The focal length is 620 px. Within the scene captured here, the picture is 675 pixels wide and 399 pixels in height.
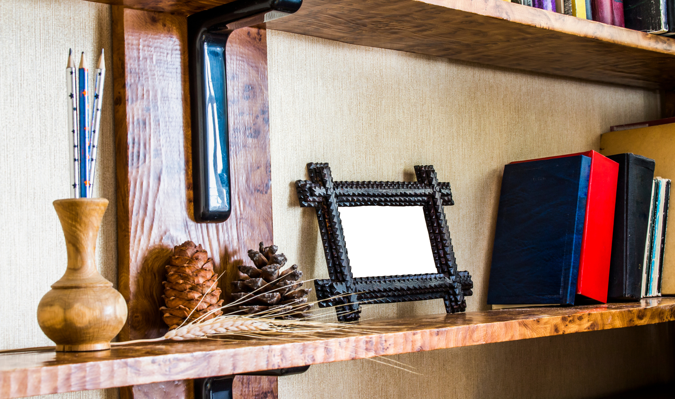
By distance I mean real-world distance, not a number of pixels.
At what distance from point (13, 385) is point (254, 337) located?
278 millimetres

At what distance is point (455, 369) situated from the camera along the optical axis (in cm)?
118

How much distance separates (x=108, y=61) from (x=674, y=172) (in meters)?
1.15

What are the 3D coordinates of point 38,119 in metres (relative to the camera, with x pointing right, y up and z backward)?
(-0.38, 0.10, -0.78)

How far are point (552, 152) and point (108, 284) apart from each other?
103cm

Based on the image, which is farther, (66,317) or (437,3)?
(437,3)

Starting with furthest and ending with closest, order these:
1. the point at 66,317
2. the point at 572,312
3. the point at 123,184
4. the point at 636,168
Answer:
the point at 636,168 → the point at 572,312 → the point at 123,184 → the point at 66,317

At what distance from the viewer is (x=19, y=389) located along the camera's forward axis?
0.50 metres

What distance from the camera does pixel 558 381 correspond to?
53.1 inches

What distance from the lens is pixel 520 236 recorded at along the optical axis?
118 centimetres

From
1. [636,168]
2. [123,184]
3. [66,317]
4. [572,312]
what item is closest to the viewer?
[66,317]

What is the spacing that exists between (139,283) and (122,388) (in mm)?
140

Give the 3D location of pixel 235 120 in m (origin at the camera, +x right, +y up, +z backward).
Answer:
(-0.15, 0.11, -0.90)

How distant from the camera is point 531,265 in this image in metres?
1.14

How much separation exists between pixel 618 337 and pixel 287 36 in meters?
1.06

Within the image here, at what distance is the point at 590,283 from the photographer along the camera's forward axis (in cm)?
110

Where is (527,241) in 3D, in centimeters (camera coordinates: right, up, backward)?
(36, -8, -117)

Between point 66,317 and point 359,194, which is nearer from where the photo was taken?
point 66,317

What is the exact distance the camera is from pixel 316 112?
1035 mm

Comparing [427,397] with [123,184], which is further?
[427,397]

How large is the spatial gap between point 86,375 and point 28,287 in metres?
0.28

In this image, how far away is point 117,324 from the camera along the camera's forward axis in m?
0.63

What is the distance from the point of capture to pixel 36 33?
786 millimetres
